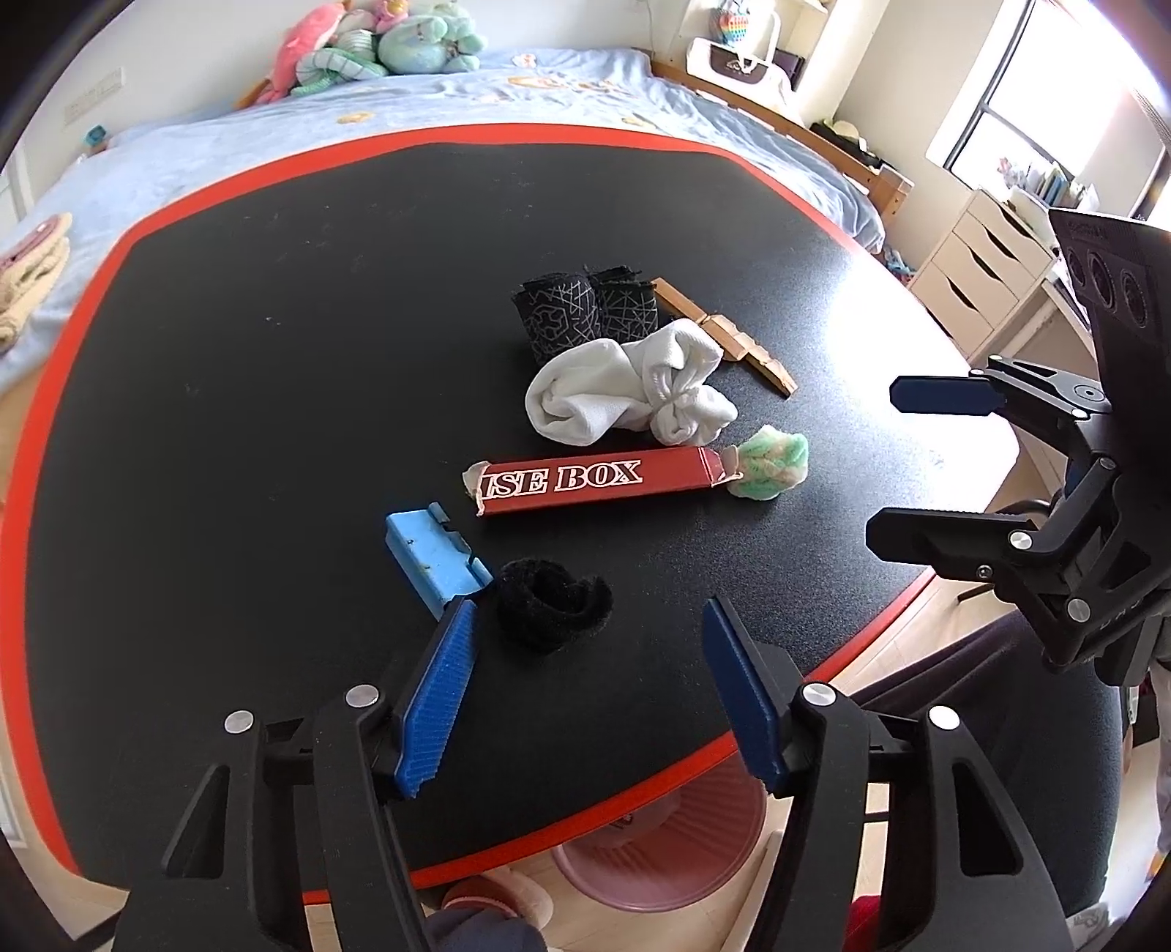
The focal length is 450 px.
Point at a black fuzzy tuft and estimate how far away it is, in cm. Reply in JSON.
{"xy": [553, 601], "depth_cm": 11.9}
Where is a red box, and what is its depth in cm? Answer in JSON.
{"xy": [597, 480], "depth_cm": 13.9}
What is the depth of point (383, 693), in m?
0.074
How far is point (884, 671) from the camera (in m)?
0.664
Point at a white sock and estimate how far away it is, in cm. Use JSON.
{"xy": [630, 396], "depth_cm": 14.6}
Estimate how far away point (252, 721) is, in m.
0.060
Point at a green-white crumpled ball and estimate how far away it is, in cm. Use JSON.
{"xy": [769, 466], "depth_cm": 15.9}
